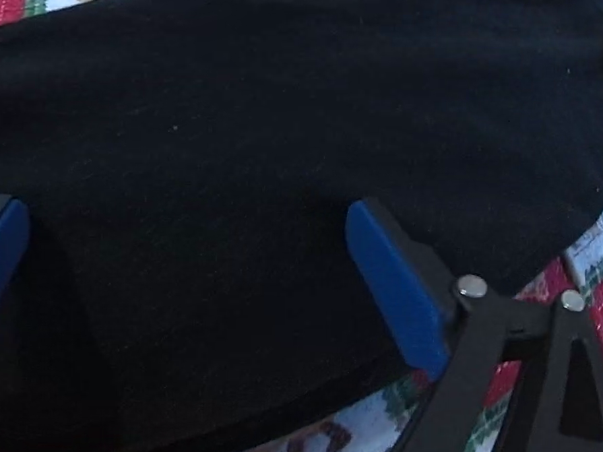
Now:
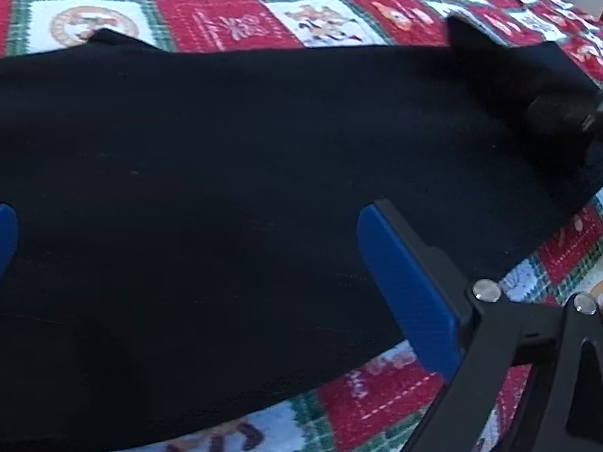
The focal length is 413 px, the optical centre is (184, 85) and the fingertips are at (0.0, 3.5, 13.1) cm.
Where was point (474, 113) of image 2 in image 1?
[544, 36]
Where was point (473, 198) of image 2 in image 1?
[556, 129]
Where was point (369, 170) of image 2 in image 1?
[437, 105]
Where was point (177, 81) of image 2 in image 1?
[210, 21]
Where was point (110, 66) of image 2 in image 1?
[135, 12]
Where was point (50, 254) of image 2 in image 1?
[78, 234]
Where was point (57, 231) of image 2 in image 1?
[86, 205]
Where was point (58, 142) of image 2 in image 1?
[83, 101]
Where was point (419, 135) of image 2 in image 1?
[489, 61]
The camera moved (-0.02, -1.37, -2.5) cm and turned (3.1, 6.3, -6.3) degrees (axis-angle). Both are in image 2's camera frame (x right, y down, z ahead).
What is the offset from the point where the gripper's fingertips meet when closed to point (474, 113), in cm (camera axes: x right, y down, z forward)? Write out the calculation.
Match in image 1: (544, 36)
Lens distortion: too large to triangulate
Estimated depth ≈ 21.5 cm
Right of the camera ≈ 18.5 cm
Down from the camera ≈ 1.8 cm
From the fingertips = (right, down, depth) − fingertips = (18.5, 1.8, 21.5) − (0.0, 3.5, 13.1) = (18.5, -1.7, 8.4) cm
Would closing now pinch that exact spot? no
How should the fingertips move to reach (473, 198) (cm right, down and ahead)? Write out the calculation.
Match in image 1: (556, 129)
Lens distortion: too large to triangulate
Estimated depth ≈ 16.9 cm
Right of the camera ≈ 15.0 cm
Down from the camera ≈ 5.9 cm
From the fingertips = (right, down, depth) − fingertips = (15.0, 5.9, 16.9) − (0.0, 3.5, 13.1) = (15.0, 2.4, 3.8) cm
Would closing now pinch that exact spot? no
